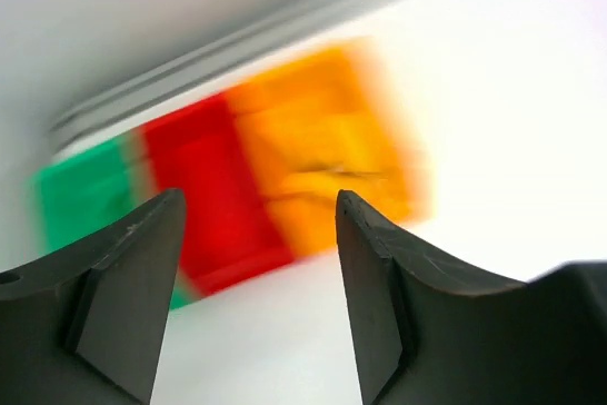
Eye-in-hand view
Relative to my fingers, the red container at (234, 244) is on my left.
The red container at (234, 244) lies ahead of the gripper tips, along the gripper axis, by 0.131 m.
